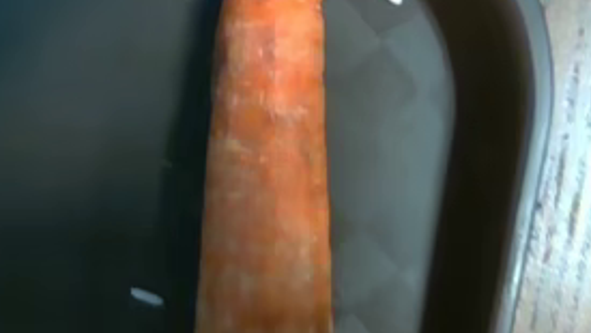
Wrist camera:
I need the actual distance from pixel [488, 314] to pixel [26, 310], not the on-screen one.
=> ~9.3 cm
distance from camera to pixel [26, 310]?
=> ~14.4 cm
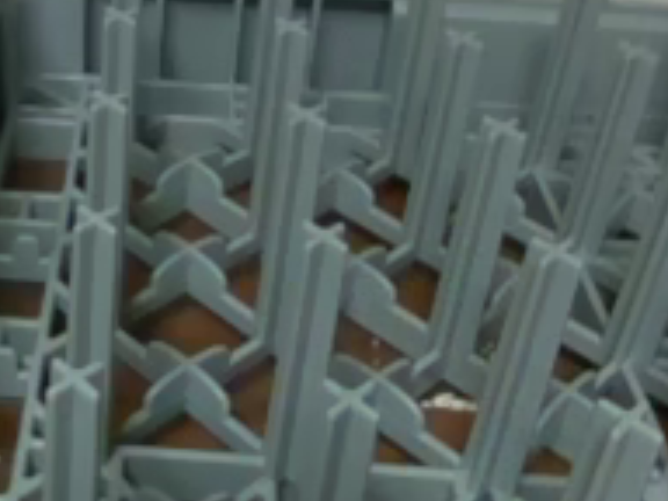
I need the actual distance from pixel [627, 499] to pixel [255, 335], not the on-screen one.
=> ~13.4 cm
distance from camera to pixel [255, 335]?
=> ~34.6 cm
